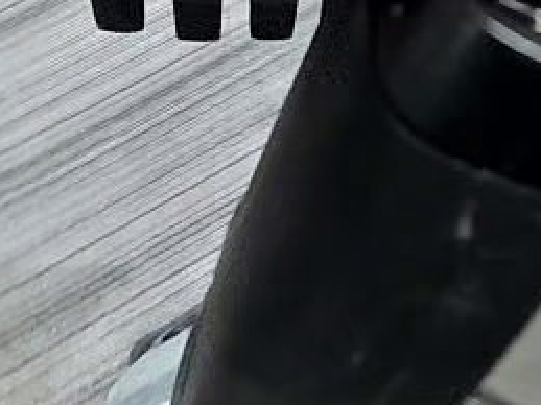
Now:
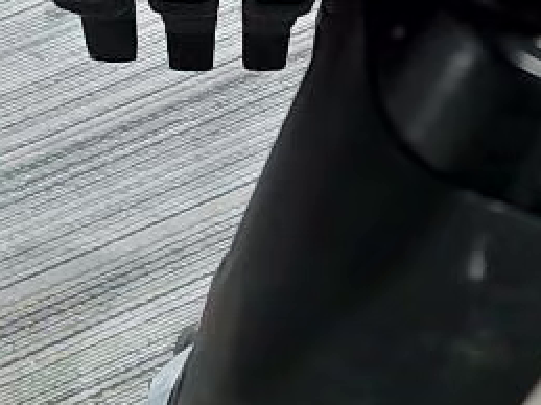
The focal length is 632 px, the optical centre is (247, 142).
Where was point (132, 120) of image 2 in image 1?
[62, 141]
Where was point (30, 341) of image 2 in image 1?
out of view
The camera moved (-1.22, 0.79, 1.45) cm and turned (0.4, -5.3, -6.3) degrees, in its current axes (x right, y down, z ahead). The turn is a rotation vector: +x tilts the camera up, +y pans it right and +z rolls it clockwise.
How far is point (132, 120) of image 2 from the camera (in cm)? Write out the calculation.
Same point in image 1: (62, 141)
Lens distortion: small
Corrected for the turn = (62, 141) rotated by (-0.4, 5.3, 6.3) degrees = (125, 129)
Parallax in y = 129 − 120 = 9 px, too small to triangulate
Depth by eye ≈ 60.1 cm
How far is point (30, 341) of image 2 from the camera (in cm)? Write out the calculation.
Same point in image 1: out of view, so can't triangulate
Depth by eye ≈ 55.9 cm
